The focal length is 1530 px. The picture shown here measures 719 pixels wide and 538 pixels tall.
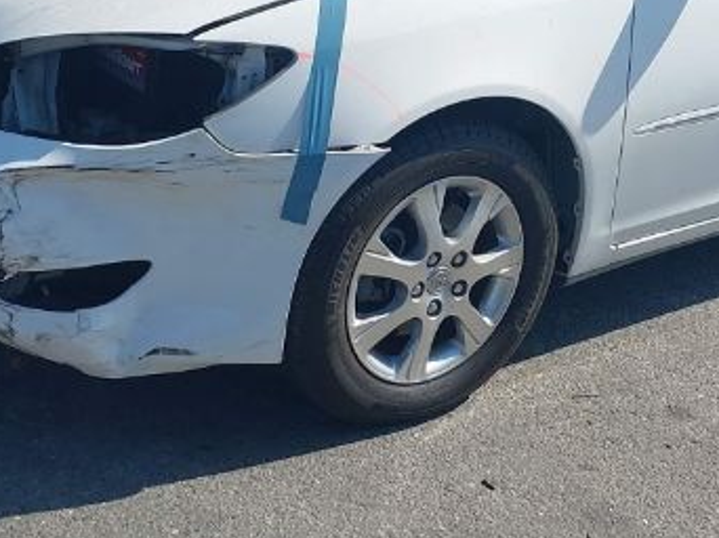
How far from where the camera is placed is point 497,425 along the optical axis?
12.0 ft

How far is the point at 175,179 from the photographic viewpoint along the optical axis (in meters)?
3.03

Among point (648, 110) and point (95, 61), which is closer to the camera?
point (95, 61)

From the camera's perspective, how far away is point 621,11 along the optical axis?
354cm

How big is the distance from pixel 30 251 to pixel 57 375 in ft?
2.29

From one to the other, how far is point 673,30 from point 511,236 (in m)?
0.65

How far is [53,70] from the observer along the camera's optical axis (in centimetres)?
309

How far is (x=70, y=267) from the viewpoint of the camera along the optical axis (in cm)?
305

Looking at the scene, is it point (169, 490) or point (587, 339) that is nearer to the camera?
point (169, 490)

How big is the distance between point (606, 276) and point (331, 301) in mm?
1453

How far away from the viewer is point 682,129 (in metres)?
3.77

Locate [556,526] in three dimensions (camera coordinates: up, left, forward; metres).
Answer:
(-0.55, -0.42, 3.32)

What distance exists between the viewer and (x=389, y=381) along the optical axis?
3500 mm

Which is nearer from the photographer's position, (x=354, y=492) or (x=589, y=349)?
(x=354, y=492)

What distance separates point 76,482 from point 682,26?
1759 millimetres

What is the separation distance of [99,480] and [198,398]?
0.40 metres

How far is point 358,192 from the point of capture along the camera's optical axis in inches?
126

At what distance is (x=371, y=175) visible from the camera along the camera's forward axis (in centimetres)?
321

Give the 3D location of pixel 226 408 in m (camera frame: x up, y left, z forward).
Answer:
(-0.32, 0.31, 3.60)

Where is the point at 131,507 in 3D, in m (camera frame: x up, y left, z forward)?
(-0.48, 0.46, 3.22)

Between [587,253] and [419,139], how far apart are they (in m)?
0.72
